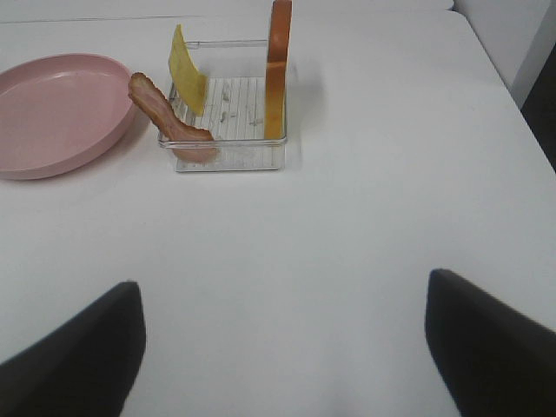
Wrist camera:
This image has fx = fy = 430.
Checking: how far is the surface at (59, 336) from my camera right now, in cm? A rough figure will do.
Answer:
Around 9 cm
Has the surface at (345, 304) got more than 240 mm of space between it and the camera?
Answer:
Yes
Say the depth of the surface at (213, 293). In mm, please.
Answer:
Around 382 mm
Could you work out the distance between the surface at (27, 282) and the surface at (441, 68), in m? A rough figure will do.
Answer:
Around 0.54 m
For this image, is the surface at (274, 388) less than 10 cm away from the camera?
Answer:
No
